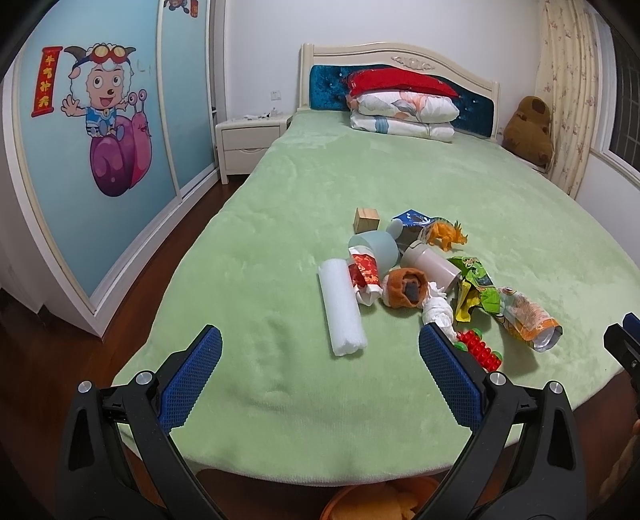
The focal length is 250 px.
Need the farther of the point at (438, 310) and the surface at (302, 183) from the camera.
The surface at (302, 183).

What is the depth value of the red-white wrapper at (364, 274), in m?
0.270 m.

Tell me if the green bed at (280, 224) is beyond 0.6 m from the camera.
No.

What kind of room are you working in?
You are working in a bedroom with a cartoon-decorated wardrobe.

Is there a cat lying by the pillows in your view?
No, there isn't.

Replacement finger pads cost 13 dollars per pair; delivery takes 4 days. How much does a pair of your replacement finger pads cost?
A pair of replacement finger pads costs 13 dollars.

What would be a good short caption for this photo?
Assorted items piled on a bed

